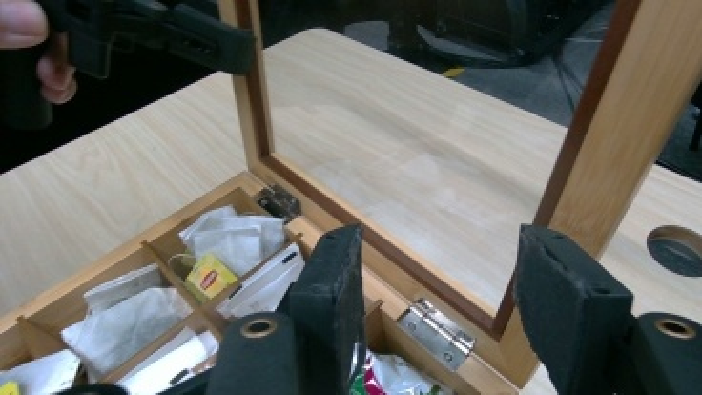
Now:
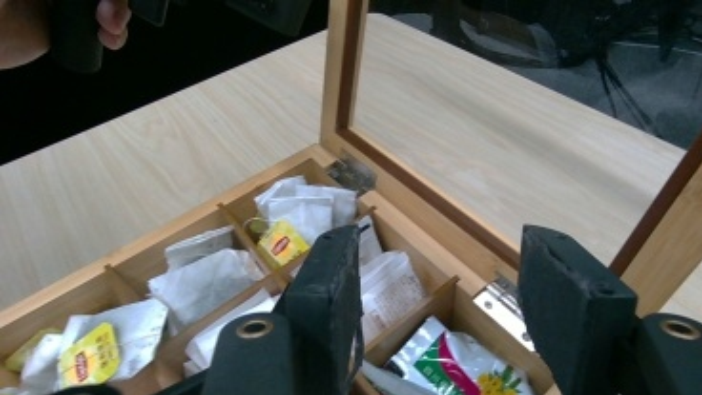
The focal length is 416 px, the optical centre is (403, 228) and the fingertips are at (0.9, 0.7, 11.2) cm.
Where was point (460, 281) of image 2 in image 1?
[383, 305]
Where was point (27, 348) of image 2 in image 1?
out of view
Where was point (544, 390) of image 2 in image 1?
out of view
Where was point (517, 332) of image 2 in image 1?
[440, 353]
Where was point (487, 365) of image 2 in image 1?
[412, 388]
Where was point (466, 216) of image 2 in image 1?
[386, 241]
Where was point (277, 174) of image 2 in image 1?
[204, 206]
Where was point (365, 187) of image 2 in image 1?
[292, 214]
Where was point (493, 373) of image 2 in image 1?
out of view
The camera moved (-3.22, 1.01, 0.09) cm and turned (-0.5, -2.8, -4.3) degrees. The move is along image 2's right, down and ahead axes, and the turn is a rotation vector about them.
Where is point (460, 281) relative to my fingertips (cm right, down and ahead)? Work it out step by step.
Match in image 1: (383, 305)
Lens distortion: small
Without the rotation = (383, 305) rotated by (0.5, 2.8, 4.3) degrees = (398, 300)
Parallax in x = 398 - 460 = -62 px
Pixels from centre = 398 - 403 = -5 px
Depth = (focal length × move right - pixels from centre × move ahead) / parallax = (416 × (-3.22) - (-5) × 0.09) / (-62) = (-1339.52 - (-0.45)) / (-62) = -1339.07 / (-62) = 21.6 cm
Right of the camera = (x - centre x) × depth / focal length = (460 - 403) × 21.6 / 416 = 3.0 cm
Down from the camera = (y - centre y) × depth / focal length = (281 - 228) × 21.6 / 416 = 2.8 cm
From the fingertips = (right, down, depth) - fingertips = (3.0, 2.8, 21.6) - (0.9, 0.7, 11.2) = (2.1, 2.1, 10.4) cm
Between the fingers? no
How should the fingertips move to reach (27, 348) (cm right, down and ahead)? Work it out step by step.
Match in image 1: out of view, so can't triangulate
Estimated depth ≈ 22.4 cm
Right of the camera ≈ -20.4 cm
Down from the camera ≈ 6.5 cm
From the fingertips = (right, down, depth) - fingertips = (-20.4, 6.5, 22.4) - (0.9, 0.7, 11.2) = (-21.3, 5.8, 11.2) cm
Between the fingers? no
